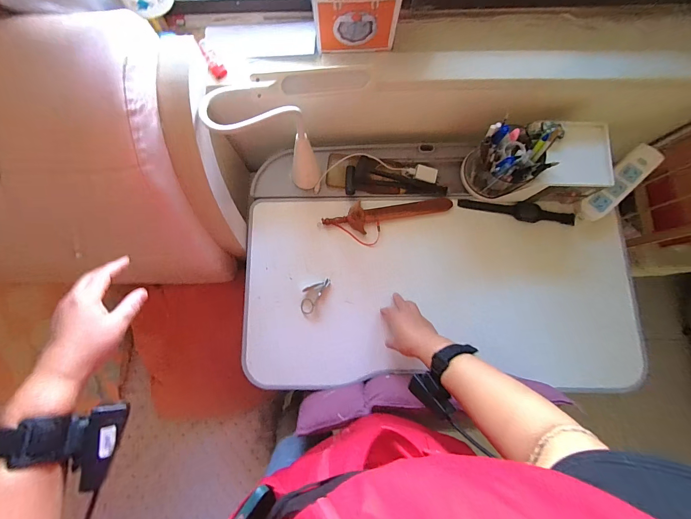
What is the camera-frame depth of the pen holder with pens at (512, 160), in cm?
66.9
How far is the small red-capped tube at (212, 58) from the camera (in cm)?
61.2
